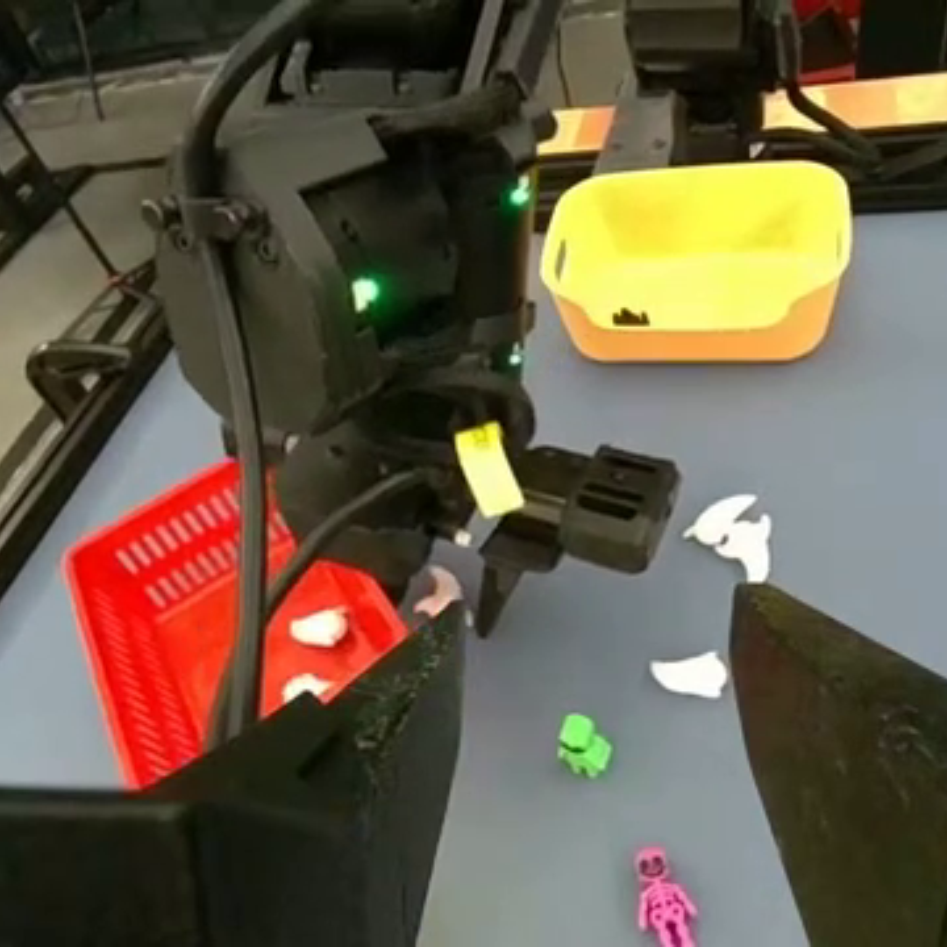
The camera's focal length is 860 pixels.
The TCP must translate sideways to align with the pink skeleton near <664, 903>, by 43mm right.
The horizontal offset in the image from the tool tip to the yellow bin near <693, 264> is 102mm right.
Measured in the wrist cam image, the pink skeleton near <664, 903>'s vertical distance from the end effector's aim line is 175mm down.
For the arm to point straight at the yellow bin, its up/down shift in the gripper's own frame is 4mm up.
